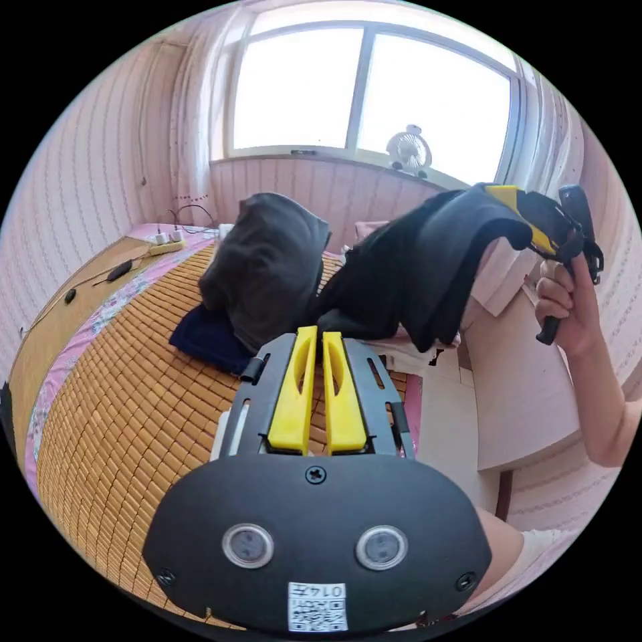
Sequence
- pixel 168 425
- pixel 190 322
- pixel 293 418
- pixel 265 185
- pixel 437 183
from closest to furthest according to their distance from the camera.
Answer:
1. pixel 293 418
2. pixel 168 425
3. pixel 190 322
4. pixel 437 183
5. pixel 265 185

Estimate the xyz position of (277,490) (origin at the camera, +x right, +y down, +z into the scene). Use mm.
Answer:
(-13, 45, 40)

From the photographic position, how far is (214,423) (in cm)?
27.0

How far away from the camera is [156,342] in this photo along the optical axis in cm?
35.3

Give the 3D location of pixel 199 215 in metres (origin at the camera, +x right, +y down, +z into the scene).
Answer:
(-0.983, -0.883, 1.133)

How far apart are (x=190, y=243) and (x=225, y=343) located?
691 millimetres

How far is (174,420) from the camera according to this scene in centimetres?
25.5

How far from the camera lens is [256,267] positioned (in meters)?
0.324

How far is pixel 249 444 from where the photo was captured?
56mm

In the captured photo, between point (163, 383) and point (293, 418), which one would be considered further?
point (163, 383)

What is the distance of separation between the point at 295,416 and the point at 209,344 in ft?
1.119

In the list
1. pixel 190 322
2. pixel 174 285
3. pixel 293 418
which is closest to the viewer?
pixel 293 418

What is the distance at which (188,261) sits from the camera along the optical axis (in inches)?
23.28

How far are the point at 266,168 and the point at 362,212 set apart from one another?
726mm

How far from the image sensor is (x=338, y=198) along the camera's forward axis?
98.3 centimetres

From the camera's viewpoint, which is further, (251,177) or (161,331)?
(251,177)

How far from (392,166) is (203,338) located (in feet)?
3.867

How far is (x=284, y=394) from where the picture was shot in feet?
0.249

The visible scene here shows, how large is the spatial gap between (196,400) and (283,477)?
13.68 inches

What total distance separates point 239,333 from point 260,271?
125 millimetres

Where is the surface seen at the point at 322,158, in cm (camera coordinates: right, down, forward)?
(-1.4, -100.2, 84.9)

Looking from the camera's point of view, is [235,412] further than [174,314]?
No

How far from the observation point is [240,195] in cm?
111.5
